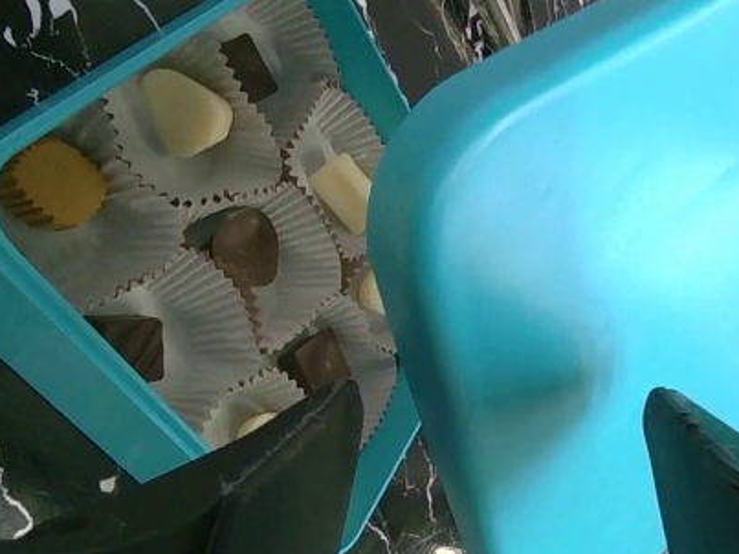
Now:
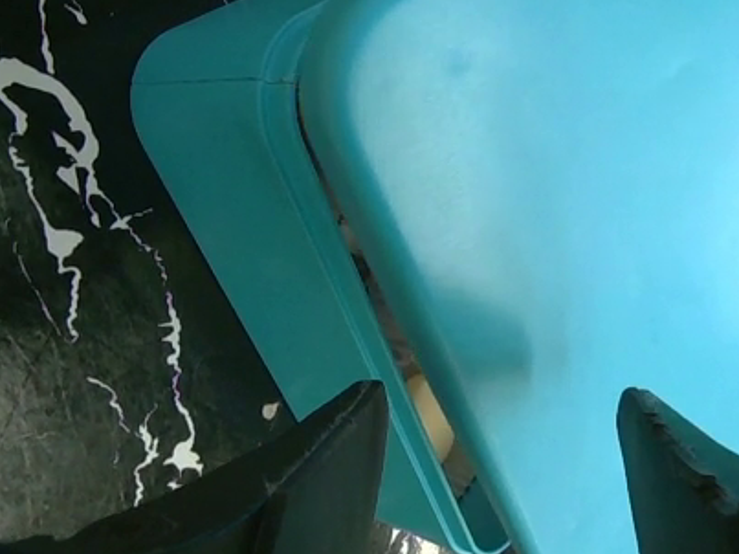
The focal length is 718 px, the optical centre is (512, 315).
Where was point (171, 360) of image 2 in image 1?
out of view
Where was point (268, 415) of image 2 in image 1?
[107, 488]
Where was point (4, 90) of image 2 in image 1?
out of view
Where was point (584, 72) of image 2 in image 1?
moved
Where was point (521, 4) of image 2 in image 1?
moved
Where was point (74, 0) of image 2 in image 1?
out of view
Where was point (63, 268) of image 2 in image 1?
out of view
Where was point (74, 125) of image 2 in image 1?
out of view
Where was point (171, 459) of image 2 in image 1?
hidden
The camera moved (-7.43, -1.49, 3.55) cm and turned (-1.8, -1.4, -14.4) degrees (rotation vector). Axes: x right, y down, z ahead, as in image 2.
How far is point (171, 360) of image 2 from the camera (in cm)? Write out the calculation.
Match in image 1: out of view, so can't triangulate
Estimated depth ~ 19.9 cm
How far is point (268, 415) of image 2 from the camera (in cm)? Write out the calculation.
Match in image 1: (107, 488)
Lens distortion: small
Corrected for the turn = (107, 488) rotated by (1.8, 1.4, 14.4) degrees = (105, 361)
Parallax in x = 105 - 268 = -163 px
Pixels from centre = 105 - 512 = -407 px
Depth = (focal length * move right - pixels from centre * move ahead) / parallax = (718 * (-7.43) - (-407) * 3.55) / (-163) = (-5334.74 - (-1444.85)) / (-163) = -3889.89 / (-163) = 23.9 cm
